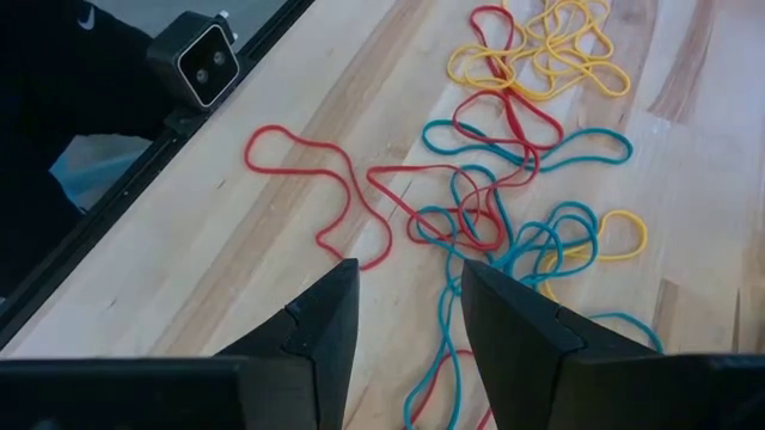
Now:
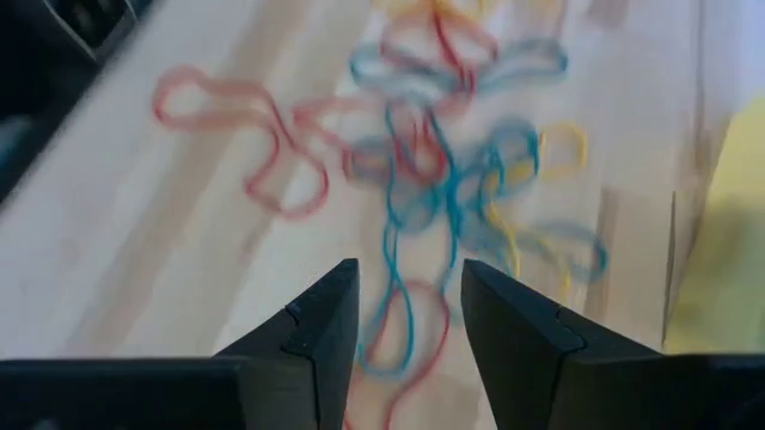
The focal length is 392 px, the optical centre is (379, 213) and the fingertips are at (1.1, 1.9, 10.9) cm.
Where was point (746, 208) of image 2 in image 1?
out of view
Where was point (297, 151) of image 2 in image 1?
[366, 208]
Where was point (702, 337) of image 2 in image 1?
out of view
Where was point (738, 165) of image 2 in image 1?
out of view
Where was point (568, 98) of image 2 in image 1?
[630, 187]
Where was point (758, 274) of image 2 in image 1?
out of view
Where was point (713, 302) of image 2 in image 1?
out of view
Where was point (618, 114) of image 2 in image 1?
[681, 207]
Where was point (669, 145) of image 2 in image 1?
[736, 242]
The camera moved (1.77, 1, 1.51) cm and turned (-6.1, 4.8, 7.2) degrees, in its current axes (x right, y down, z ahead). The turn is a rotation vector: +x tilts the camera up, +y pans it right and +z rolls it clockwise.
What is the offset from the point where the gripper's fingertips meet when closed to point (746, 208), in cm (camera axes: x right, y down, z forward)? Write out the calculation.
Same point in image 1: out of view, so can't triangulate
Estimated depth ≈ 20.3 cm
Right of the camera ≈ 19.3 cm
Down from the camera ≈ -0.2 cm
From the fingertips = (right, down, depth) - fingertips = (19.3, -0.2, 20.3) - (1.1, 1.9, 10.9) = (18.2, -2.1, 9.4) cm
If I closed now, would that point be between the fingertips? no
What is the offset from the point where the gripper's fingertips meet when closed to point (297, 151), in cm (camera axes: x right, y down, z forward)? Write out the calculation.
Same point in image 1: (366, 208)
Lens distortion: small
Without the rotation = (366, 208) rotated by (6.1, -4.8, -7.2) degrees = (330, 170)
Shift in x = 330 - 297 = 33 px
Pixels from centre = 330 - 379 = -49 px
Depth = (focal length · move right - pixels from centre · move ahead) / shift = (392 · 1.77 - (-49) · 1.51) / 33 = (693.84 - (-73.99)) / 33 = 767.83 / 33 = 23.3 cm
Right of the camera = (x - centre x) · depth / focal length = (297 - 379) · 23.3 / 392 = -4.9 cm
Down from the camera = (y - centre y) · depth / focal length = (151 - 213) · 23.3 / 392 = -3.7 cm
From the fingertips = (right, down, depth) - fingertips = (-4.9, -3.7, 23.3) - (1.1, 1.9, 10.9) = (-6.0, -5.6, 12.4) cm
If I closed now, would that point be between the fingertips? no
